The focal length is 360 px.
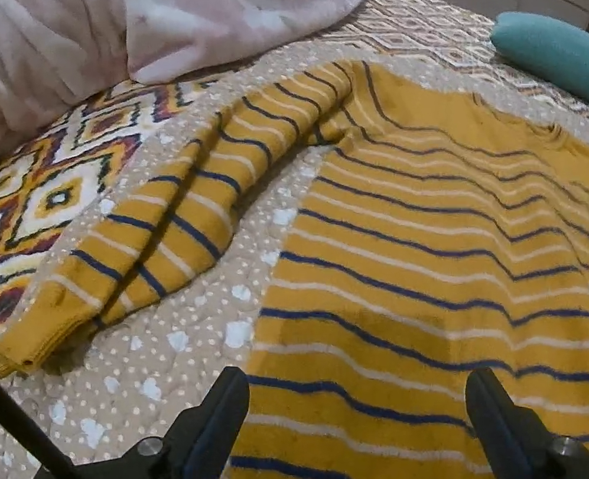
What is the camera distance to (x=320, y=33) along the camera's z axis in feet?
2.075

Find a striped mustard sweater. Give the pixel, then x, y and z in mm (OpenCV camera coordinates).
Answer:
[452, 293], at (100, 34, 214)

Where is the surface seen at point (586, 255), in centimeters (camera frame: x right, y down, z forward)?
(24.9, 0.8, 23.8)

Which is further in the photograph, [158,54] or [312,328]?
[158,54]

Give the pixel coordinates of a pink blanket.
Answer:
(97,9)

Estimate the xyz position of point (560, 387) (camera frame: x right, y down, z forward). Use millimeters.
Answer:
(152, 85, 156)

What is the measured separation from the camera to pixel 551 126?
1.293 ft

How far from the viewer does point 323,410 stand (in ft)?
0.500

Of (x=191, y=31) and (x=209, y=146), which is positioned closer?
(x=209, y=146)

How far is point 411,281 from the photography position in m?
0.221

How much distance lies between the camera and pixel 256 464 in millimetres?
134

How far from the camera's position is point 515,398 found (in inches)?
6.13

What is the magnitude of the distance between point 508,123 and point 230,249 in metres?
0.388

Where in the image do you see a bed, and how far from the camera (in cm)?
(174,352), 18.7 cm

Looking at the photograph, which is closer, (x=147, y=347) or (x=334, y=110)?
(x=147, y=347)

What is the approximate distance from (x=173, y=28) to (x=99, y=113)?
13.6 centimetres

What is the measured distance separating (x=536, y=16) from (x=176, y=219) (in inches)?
37.31

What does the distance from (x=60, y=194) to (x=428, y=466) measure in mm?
354

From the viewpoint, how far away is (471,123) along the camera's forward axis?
375 mm

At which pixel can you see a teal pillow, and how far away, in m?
(570, 57), 0.544 m

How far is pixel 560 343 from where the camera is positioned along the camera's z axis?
170 millimetres
